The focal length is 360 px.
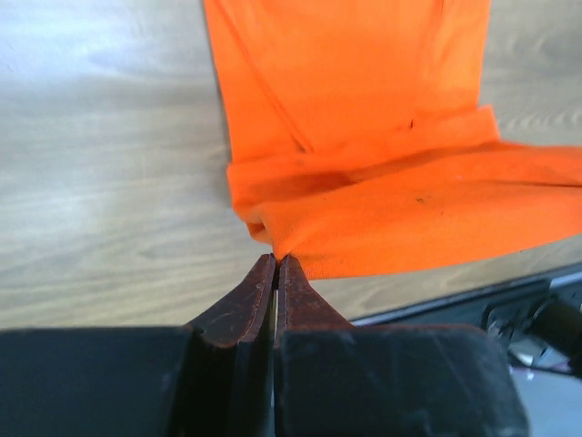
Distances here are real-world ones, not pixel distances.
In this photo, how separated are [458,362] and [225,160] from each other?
0.25 m

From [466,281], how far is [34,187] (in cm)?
42.0

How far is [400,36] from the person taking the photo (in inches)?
10.58

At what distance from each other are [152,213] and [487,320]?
15.97 inches

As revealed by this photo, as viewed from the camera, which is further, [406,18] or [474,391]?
[406,18]

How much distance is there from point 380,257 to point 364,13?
0.19 meters

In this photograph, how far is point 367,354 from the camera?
32mm

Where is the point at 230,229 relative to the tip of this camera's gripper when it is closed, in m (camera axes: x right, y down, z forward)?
(-0.045, -0.011, 0.139)

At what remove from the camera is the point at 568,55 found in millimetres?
342

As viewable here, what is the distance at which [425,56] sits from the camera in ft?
0.93

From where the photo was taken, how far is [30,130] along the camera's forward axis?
0.22 meters

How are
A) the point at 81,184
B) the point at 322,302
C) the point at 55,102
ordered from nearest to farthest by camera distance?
1. the point at 322,302
2. the point at 55,102
3. the point at 81,184

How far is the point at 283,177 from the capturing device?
269 mm

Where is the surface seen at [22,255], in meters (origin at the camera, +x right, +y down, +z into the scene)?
(-0.187, 0.022, 0.243)

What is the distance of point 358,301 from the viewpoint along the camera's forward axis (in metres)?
0.36

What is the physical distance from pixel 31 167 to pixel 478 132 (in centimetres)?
34.8

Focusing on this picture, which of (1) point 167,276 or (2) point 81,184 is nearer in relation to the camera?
(2) point 81,184

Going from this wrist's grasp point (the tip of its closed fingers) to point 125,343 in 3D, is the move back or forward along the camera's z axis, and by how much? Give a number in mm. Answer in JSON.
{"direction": "back", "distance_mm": 116}

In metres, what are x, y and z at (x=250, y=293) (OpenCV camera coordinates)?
(-0.012, 0.020, 0.100)

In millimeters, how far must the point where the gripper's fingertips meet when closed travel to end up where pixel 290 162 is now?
135

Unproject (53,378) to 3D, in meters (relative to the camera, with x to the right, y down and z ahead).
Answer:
(-0.021, 0.014, 0.031)

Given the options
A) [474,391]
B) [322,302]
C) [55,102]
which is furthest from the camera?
[55,102]

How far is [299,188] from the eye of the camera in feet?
0.86

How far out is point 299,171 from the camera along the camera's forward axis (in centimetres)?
27.3

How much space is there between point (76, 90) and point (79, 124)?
21 mm

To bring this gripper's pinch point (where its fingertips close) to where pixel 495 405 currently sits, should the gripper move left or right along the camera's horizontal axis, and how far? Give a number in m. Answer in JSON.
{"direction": "right", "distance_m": 0.023}

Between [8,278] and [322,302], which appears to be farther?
[8,278]
